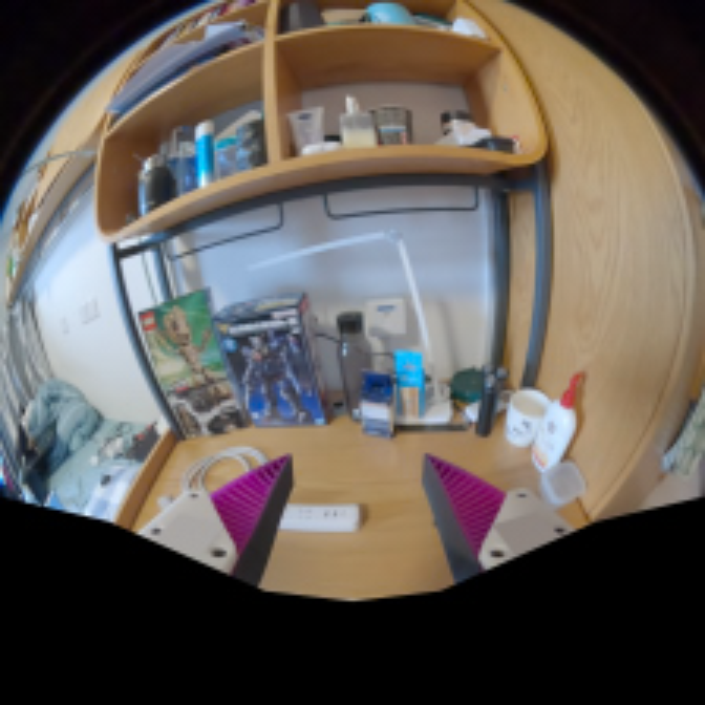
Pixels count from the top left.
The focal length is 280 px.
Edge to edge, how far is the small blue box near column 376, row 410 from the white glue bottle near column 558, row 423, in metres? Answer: 0.29 m
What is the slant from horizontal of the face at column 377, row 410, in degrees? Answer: 90 deg
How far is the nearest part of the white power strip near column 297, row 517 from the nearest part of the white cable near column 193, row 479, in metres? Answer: 0.16 m
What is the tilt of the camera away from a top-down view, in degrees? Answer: 63 deg
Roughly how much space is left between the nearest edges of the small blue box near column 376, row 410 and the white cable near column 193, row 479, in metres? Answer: 0.22 m
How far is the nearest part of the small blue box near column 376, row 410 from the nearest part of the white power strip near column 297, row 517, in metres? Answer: 0.19 m
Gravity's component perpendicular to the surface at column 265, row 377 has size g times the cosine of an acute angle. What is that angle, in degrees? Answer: 87 deg
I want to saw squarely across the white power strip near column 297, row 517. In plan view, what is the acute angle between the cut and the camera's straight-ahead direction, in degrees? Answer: 1 deg
